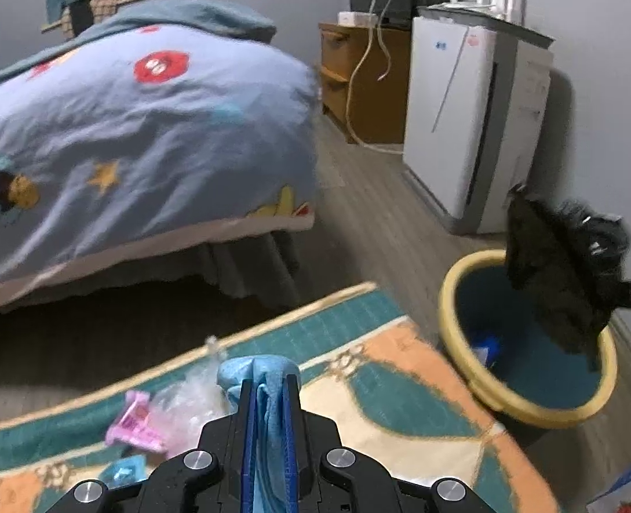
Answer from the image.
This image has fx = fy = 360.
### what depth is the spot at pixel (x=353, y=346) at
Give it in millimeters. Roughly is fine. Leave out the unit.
371

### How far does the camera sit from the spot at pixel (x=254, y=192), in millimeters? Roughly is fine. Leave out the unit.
418

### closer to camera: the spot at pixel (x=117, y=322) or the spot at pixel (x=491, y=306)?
spot at pixel (x=491, y=306)

